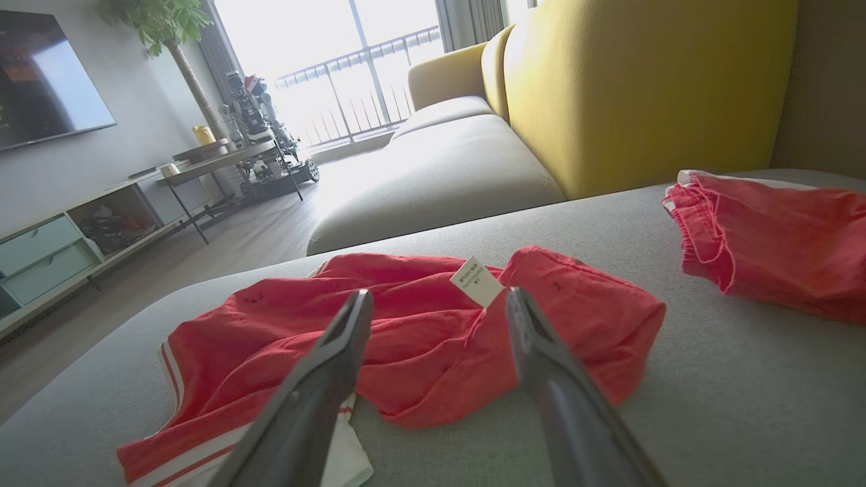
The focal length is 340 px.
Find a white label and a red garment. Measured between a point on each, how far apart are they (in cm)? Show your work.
White label: at (473, 278), depth ~ 21.5 cm
Red garment: at (437, 369), depth ~ 20.9 cm
Gap in the image plane ~ 6.0 cm
Depth gap = 21.5 - 20.9 = 0.6 cm
Straight-line distance = sqrt(gap in the image plane**2 + depth gap**2) = sqrt(6.0**2 + 0.6**2) = 6.0 cm
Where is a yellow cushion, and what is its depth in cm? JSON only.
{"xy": [494, 51], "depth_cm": 147.7}
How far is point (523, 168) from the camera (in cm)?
69.9
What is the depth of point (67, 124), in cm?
181.8
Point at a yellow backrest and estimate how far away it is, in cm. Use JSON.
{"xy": [647, 80], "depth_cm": 46.1}
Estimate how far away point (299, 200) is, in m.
2.37
